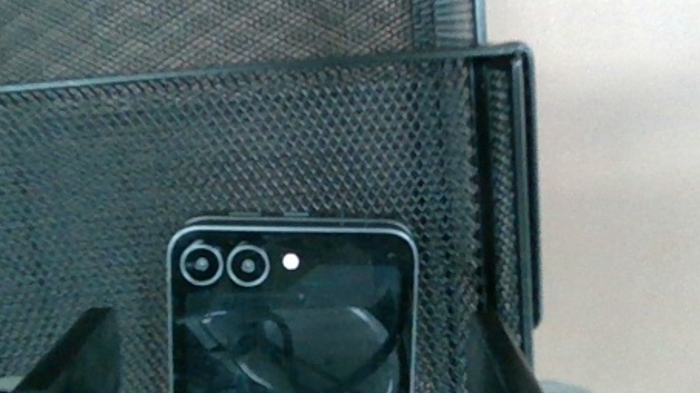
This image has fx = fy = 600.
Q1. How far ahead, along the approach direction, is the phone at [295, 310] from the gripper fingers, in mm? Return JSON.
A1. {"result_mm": 7}

